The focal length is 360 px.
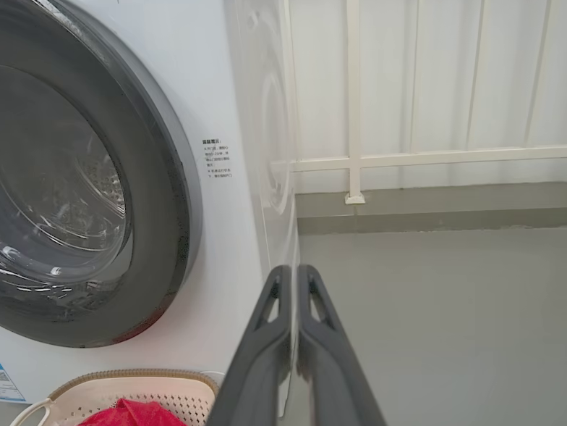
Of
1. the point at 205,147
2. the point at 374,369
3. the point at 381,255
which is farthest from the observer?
the point at 381,255

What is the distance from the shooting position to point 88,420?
1.642 feet

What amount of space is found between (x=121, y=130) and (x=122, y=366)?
1.320ft

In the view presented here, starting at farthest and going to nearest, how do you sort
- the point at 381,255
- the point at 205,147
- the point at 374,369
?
the point at 381,255 → the point at 374,369 → the point at 205,147

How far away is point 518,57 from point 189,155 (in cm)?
117.5

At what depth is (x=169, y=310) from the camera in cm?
50.9

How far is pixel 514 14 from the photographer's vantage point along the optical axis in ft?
3.459

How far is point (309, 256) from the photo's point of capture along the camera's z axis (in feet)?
3.592

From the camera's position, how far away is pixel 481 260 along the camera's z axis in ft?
3.195

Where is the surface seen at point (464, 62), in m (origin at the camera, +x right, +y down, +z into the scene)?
(0.576, -0.478, 1.124)

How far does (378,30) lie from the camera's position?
1111 millimetres

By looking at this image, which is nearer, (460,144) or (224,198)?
(224,198)

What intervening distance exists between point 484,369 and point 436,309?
7.19 inches

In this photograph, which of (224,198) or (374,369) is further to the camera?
(374,369)

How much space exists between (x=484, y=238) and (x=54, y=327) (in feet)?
3.641

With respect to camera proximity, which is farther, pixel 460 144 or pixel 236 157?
pixel 460 144

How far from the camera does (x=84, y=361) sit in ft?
1.897

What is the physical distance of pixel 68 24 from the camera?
1.060 ft

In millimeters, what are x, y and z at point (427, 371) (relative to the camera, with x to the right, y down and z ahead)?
(270, 299, 661)

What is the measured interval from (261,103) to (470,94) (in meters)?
0.959

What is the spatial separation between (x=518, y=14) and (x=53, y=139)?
128.0 cm

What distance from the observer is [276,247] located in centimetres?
55.6

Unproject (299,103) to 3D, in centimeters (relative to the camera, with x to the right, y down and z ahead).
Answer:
(5.4, -36.9, 120.1)
